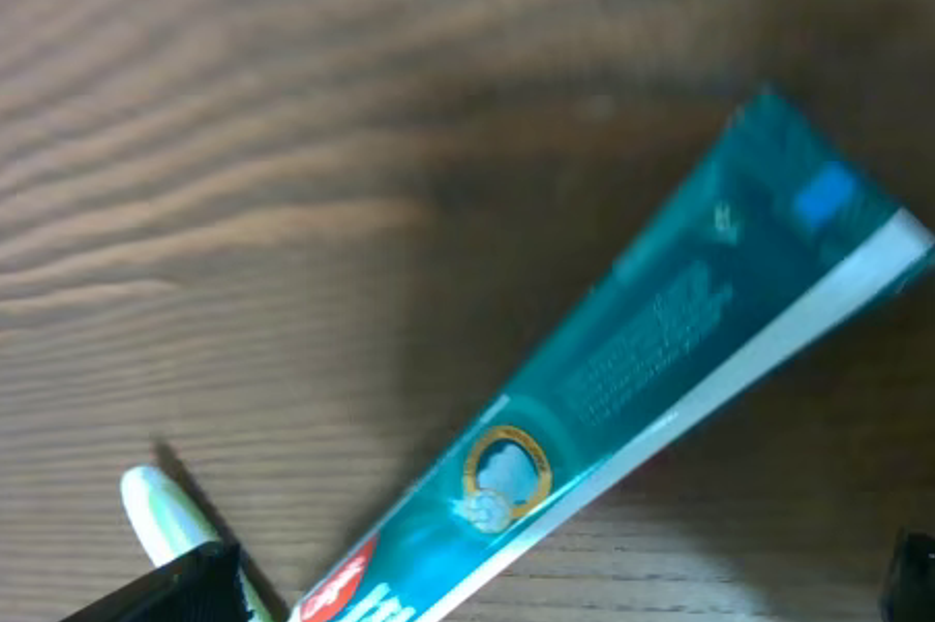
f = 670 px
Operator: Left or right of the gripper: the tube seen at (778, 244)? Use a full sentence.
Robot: Horizontally, the tube seen at (778, 244) is offset from the gripper to the right.
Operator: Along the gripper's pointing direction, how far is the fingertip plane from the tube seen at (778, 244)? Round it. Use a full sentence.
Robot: In the gripper's forward direction, the gap from the tips to the tube seen at (778, 244) measures 0.02 m.
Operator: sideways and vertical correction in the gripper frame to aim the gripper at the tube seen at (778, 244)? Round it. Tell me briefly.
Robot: You'd move 0.03 m right and 0.04 m up.
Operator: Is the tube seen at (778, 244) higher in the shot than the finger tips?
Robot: Yes.
